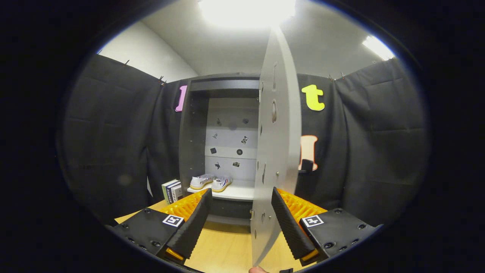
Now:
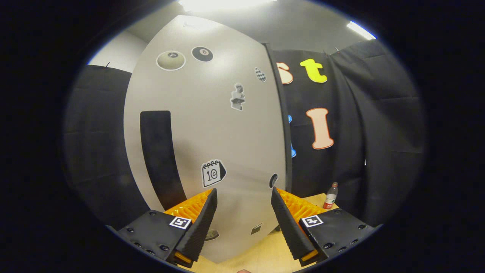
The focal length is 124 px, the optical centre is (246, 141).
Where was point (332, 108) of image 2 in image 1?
[323, 136]
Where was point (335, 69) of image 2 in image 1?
[335, 96]
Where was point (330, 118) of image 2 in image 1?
[318, 145]
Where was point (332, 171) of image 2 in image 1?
[312, 193]
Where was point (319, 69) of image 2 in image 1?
[319, 96]
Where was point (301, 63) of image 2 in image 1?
[302, 89]
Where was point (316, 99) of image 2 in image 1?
[309, 126]
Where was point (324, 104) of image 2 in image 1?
[315, 132]
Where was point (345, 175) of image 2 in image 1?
[325, 197]
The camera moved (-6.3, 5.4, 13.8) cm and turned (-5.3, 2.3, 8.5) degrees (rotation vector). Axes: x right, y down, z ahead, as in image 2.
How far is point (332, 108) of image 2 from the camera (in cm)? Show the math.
Same point in image 1: (323, 136)
Lens distortion: too large to triangulate
Estimated depth ~ 64.7 cm
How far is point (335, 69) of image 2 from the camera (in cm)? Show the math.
Same point in image 1: (335, 96)
Lens distortion: too large to triangulate
Estimated depth ~ 60.3 cm
